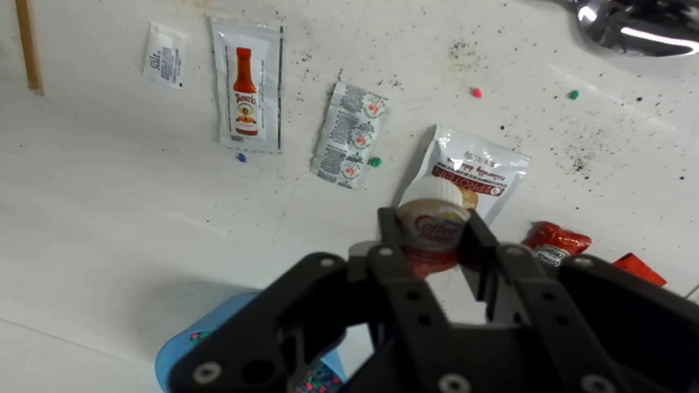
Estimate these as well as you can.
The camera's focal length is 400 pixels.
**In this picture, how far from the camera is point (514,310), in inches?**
Its depth is about 4.0 in.

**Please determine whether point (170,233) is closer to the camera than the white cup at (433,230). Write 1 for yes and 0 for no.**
0

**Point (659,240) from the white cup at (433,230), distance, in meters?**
Roughly 0.240 m in a straight line.

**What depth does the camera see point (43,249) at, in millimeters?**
It's about 382 mm away.

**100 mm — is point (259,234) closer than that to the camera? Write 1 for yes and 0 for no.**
0

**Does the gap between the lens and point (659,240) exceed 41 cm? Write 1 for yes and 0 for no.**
0

